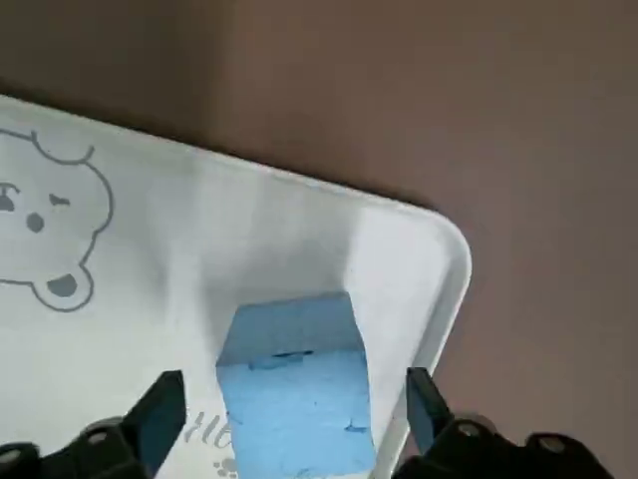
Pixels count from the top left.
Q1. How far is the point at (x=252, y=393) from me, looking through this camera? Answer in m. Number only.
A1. 0.156

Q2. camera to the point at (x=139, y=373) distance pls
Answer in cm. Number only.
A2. 21.8

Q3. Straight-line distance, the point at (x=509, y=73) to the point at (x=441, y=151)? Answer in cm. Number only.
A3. 4.7

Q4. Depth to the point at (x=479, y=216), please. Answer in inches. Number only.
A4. 7.9

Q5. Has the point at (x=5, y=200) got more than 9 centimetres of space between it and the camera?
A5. yes

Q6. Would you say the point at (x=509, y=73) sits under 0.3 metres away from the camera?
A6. yes

